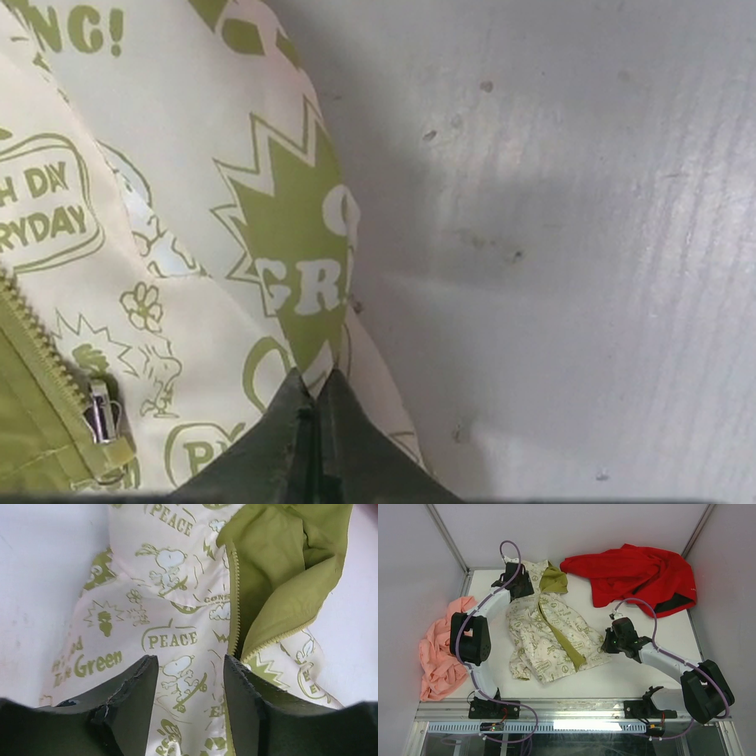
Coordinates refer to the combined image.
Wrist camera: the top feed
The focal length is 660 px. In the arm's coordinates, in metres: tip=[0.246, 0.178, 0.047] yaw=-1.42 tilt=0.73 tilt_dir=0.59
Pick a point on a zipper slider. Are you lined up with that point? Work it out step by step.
Zipper slider: pixel (99, 406)
Going straight down, the gripper lands at: (343, 361)
Error right in the image ≈ -0.075 m
Error up in the image ≈ -0.022 m
Image right, in the arm's axes = (cos(yaw), sin(yaw)) = (cos(-1.42), sin(-1.42)) = (0.150, -0.989)
Image up, in the arm's axes = (-sin(yaw), cos(yaw)) = (0.989, 0.150)
Move = error right × image right + error up × image up = -0.075 × (0.150, -0.989) + (-0.022) × (0.989, 0.150) = (-0.033, 0.071) m
Goal = tip + move = (0.246, 0.178) + (-0.033, 0.071) = (0.213, 0.249) m
Length of the move = √((-0.033)² + 0.071²) = 0.078 m
Lined up (within 0.02 m)? 0.078 ≥ 0.02, so no
